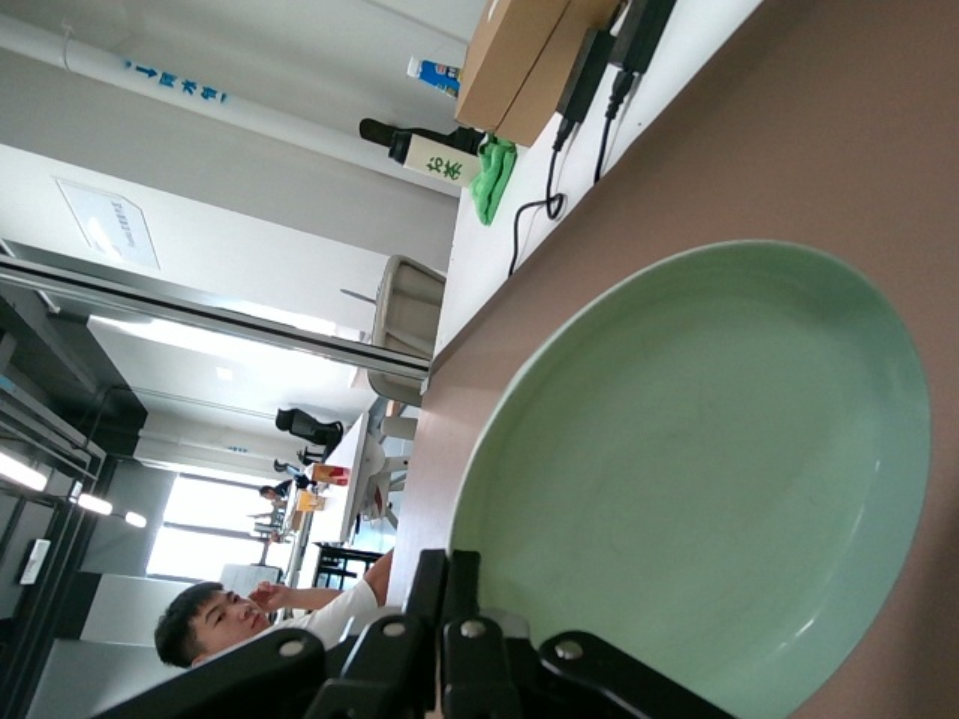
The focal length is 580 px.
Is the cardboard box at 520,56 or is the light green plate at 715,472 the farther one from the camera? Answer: Out of the cardboard box at 520,56 and the light green plate at 715,472, the one further from the camera is the cardboard box.
